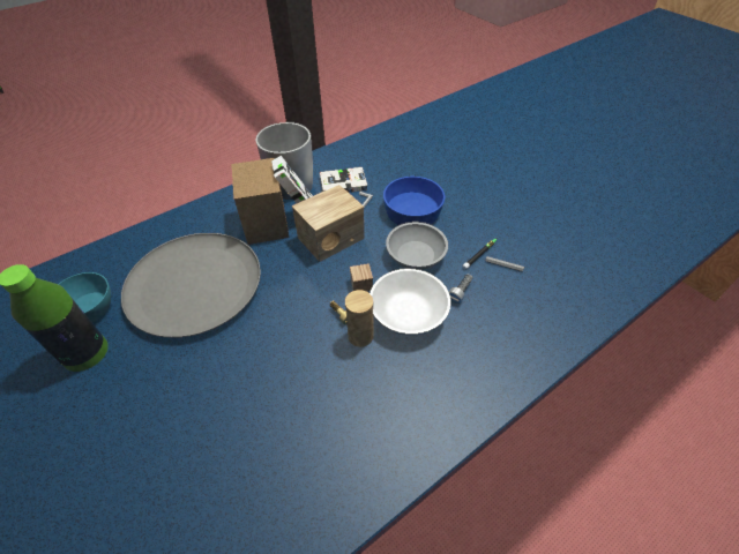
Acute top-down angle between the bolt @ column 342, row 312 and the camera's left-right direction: 49 deg
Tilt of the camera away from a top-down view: 41 deg
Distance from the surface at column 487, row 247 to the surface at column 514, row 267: 5.3 cm
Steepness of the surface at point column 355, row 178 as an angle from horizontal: 0 deg
